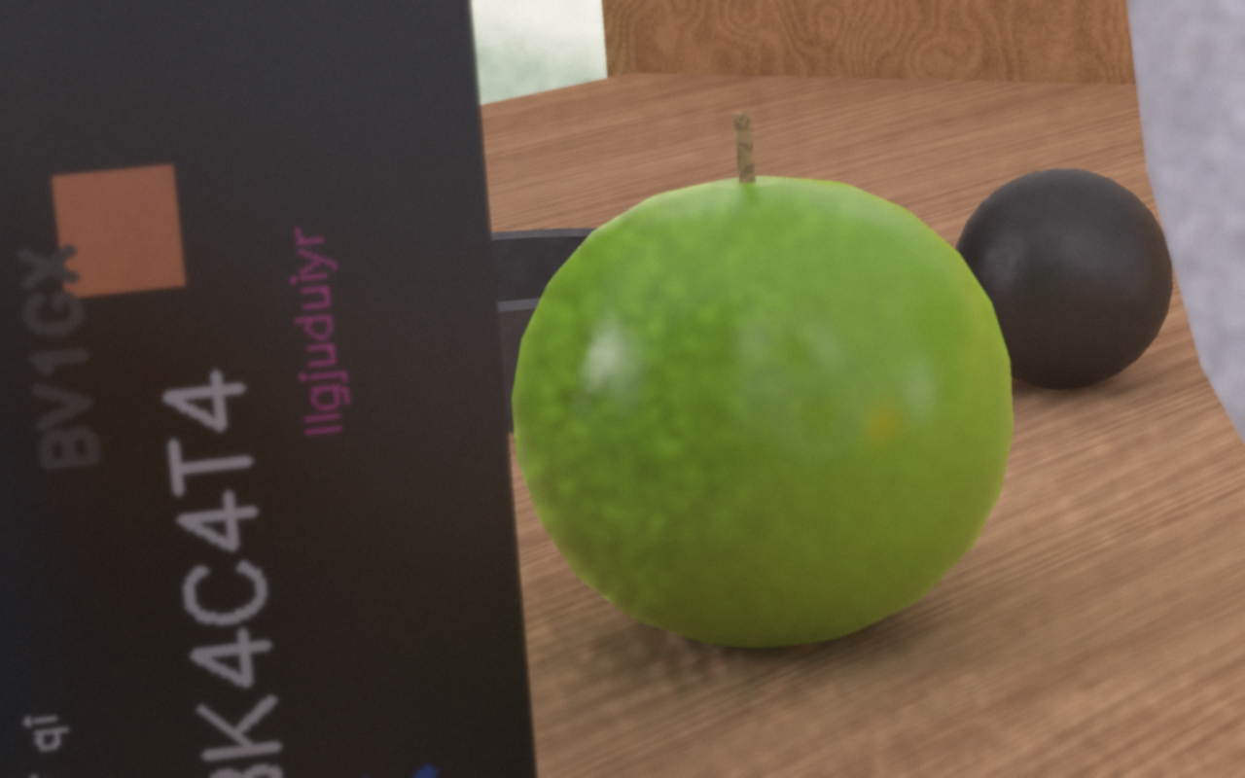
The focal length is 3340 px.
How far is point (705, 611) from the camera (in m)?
0.47
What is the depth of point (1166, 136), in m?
0.29
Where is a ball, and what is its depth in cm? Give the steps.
Pixel: (1070, 274)
Opposite edges: (1029, 172), (1117, 373)
Apparent size = sqrt((1117 - 1029)^2 + (373 - 172)^2) = 219 px
True size: about 4.2 cm
Depth = focal length * true size / apparent size = 3340 * 4.2 / 219 = 64.1 cm
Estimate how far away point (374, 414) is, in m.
0.33
